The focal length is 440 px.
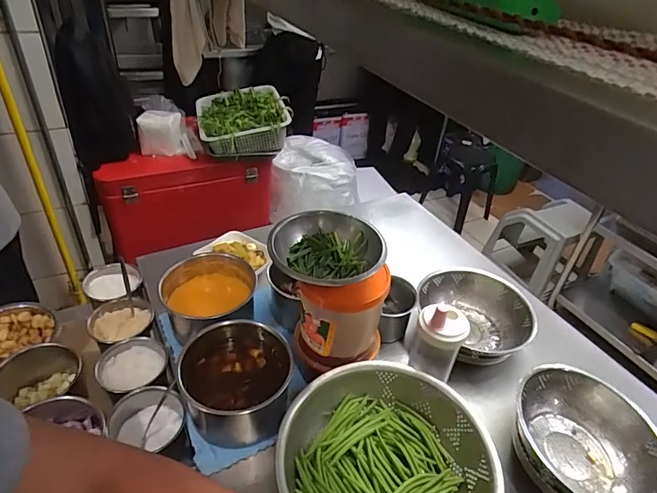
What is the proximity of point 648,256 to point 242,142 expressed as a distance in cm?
174.3

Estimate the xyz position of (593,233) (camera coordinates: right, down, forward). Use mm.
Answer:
(1171, -57, 1940)

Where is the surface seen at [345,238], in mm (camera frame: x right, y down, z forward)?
(28, -13, 715)

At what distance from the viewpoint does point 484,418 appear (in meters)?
0.769

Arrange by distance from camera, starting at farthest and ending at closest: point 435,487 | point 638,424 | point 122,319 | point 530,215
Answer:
point 530,215, point 122,319, point 638,424, point 435,487

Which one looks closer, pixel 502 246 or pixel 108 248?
pixel 108 248

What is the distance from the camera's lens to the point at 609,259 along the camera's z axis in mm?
2052

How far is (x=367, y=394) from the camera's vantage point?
73.1 centimetres

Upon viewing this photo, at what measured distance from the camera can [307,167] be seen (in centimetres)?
204.3

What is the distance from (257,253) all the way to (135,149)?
0.925 metres

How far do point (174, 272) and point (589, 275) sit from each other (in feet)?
6.924

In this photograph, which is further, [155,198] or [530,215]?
[530,215]

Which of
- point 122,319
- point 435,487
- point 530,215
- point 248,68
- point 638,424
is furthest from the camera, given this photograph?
point 248,68

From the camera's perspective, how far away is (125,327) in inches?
34.82

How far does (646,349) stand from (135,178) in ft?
7.316

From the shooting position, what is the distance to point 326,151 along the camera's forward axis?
2118 mm

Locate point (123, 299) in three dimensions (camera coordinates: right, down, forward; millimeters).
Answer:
(-426, 110, 912)

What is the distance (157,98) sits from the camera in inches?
76.63

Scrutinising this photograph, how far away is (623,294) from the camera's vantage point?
2.065 meters

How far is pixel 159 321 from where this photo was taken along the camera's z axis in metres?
0.886

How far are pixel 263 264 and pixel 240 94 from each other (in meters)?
1.116

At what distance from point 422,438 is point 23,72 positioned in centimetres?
147.2

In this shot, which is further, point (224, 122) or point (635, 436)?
point (224, 122)
